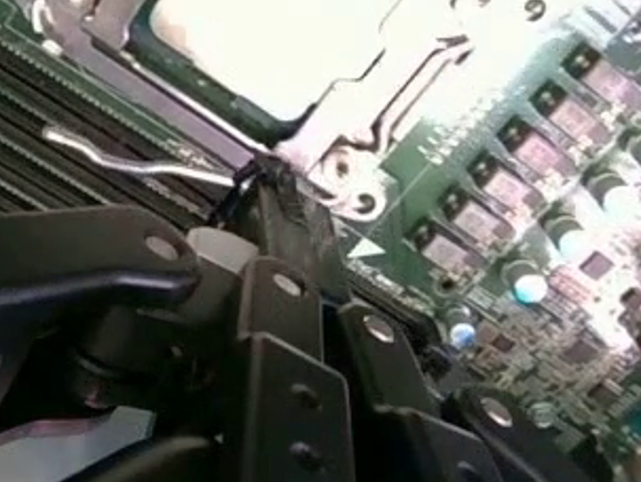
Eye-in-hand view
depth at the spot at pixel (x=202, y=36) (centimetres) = 17.6
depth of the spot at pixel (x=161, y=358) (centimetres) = 11.2
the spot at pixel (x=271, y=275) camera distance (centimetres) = 12.5
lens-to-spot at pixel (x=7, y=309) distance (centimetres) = 9.0
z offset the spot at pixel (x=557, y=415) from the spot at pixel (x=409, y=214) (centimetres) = 3.4
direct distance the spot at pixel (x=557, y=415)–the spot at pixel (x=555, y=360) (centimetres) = 1.9
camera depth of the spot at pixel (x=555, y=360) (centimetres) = 23.5
